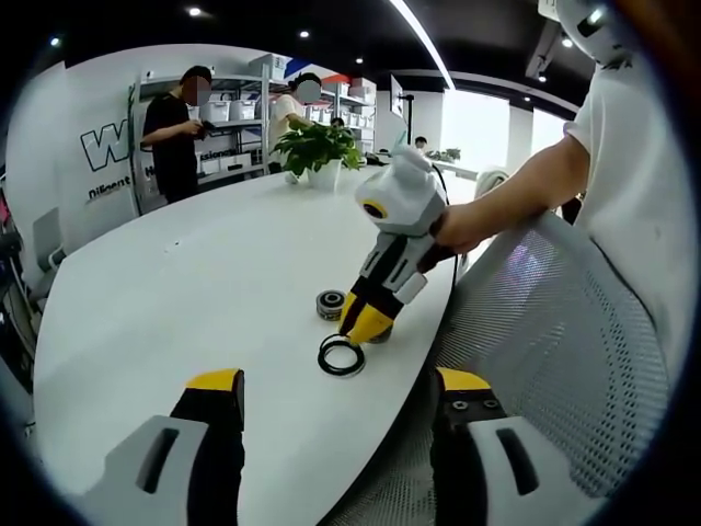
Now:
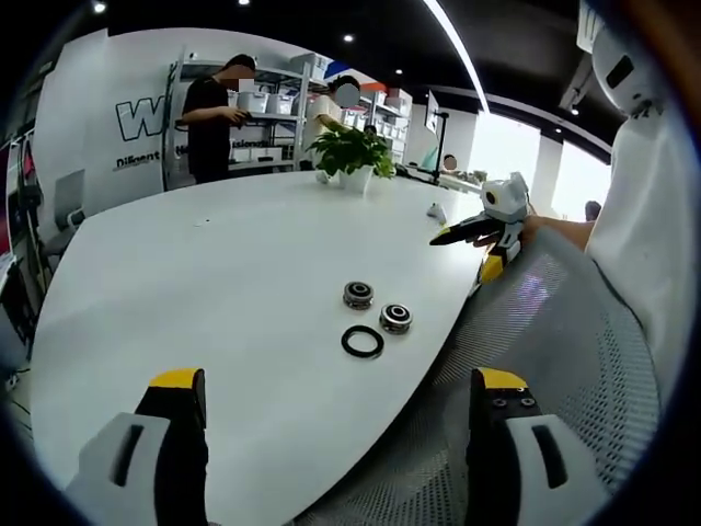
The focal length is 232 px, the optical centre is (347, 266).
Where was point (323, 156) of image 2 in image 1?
[288, 156]
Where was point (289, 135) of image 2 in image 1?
[256, 139]
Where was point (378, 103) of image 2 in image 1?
[342, 95]
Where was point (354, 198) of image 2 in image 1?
[325, 196]
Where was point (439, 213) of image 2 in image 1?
hidden
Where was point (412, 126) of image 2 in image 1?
[378, 113]
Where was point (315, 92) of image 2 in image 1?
[277, 93]
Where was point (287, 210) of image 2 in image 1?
[256, 220]
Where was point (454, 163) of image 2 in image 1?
[425, 144]
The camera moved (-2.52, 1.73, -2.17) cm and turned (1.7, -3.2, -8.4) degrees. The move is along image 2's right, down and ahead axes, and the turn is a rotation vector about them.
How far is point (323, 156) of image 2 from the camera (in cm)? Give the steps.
Same point in image 1: (288, 156)
Lens distortion: too large to triangulate
Depth by eye: about 91.2 cm
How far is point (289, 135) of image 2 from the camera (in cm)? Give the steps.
Same point in image 1: (256, 139)
Lens distortion: too large to triangulate
Depth by eye: about 278.0 cm
